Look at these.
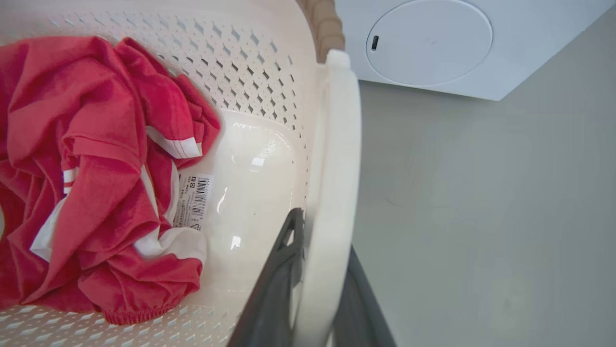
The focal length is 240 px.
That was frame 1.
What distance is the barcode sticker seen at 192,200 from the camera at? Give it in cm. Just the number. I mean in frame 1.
20.4
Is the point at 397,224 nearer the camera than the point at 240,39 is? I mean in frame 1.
No
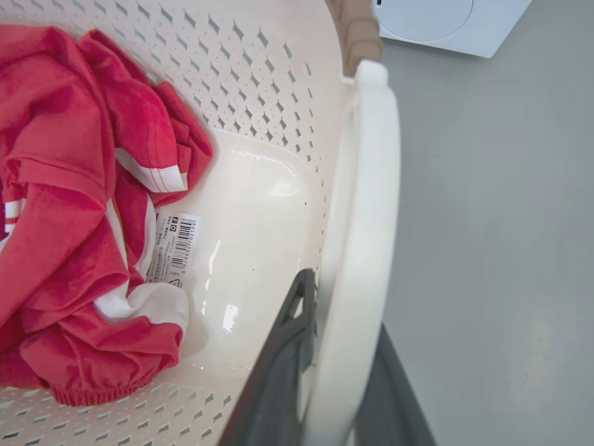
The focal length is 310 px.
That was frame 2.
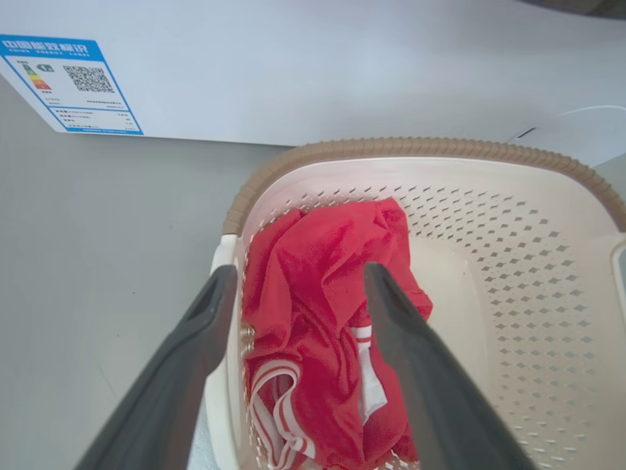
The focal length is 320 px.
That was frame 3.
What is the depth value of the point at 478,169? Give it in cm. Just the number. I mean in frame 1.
20.3
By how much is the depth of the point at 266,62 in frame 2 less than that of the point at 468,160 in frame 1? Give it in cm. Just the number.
6.5
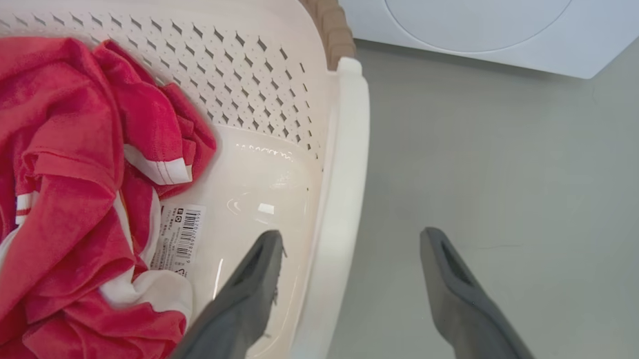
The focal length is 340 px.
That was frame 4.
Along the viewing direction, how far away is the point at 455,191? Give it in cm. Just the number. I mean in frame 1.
20.2
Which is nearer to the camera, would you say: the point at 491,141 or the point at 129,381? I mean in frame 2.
point at 129,381
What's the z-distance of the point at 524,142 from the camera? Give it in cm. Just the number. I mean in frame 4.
24.0
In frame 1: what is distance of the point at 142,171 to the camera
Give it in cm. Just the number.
16.3
